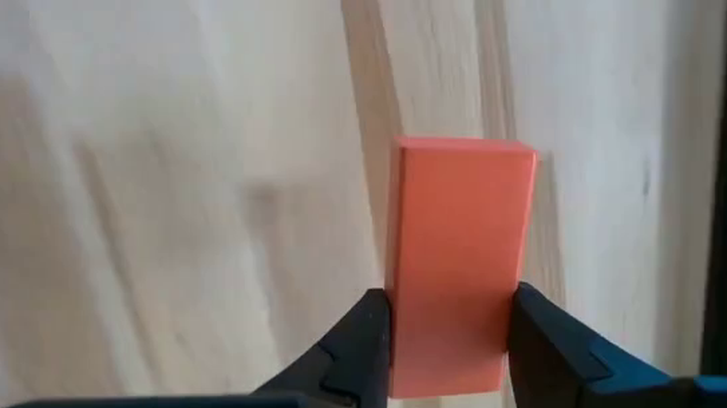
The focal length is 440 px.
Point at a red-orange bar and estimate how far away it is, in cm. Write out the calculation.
Pixel: (461, 178)
Opposite edges: (389, 265), (519, 273)
Size in the image = sqrt((519 - 389)**2 + (273 - 265)**2) = 130 px
Actual size ~ 2.7 cm
Distance from the camera = focal length * actual size / size in the image = 440 * 2.7 / 130 = 9.1 cm
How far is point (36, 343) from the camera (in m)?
0.15
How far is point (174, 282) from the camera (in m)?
0.15
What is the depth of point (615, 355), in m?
0.07
